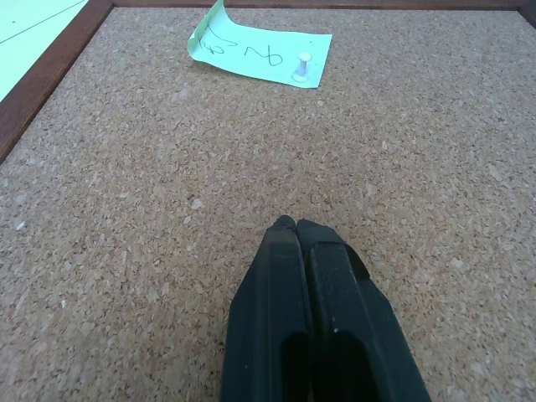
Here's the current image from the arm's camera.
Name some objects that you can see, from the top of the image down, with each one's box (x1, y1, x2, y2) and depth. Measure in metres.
green paper note: [188, 0, 332, 88]; 0.181 m
cork board: [0, 8, 536, 401]; 0.115 m
white push pin: [292, 52, 312, 83]; 0.162 m

